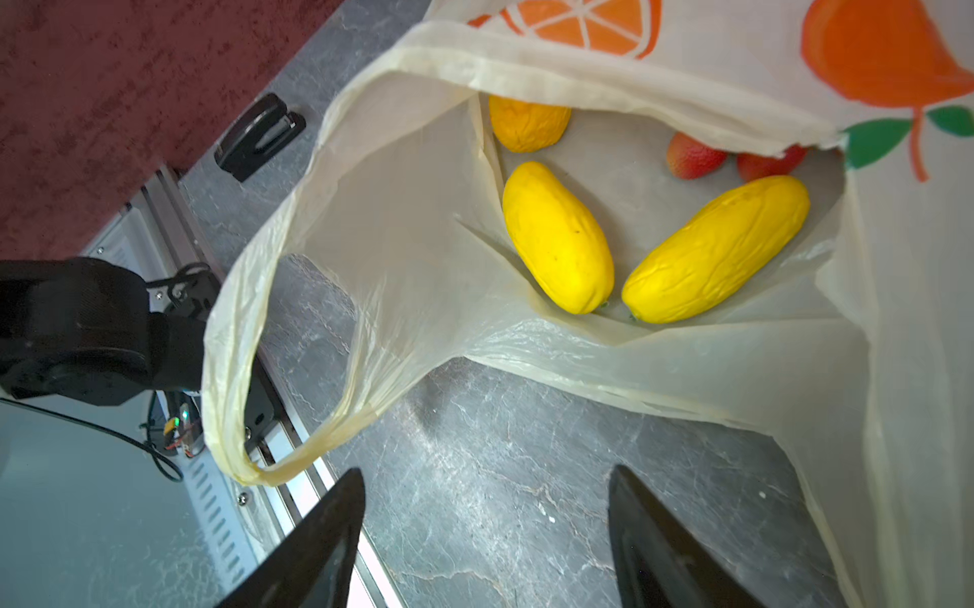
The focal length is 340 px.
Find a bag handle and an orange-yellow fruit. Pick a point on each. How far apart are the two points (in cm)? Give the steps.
Bag handle: pixel (226, 369), depth ≈ 14.4 cm
Orange-yellow fruit: pixel (527, 126), depth ≈ 27.0 cm
Offset in the image plane ≈ 21.1 cm
Depth offset = 27.0 − 14.4 = 12.6 cm
Straight-line distance = √(offset in the image plane² + depth offset²) = √(21.1² + 12.6²) = 24.6 cm
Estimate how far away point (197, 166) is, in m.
0.451
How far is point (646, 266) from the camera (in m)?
0.217
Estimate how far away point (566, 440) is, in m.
0.241
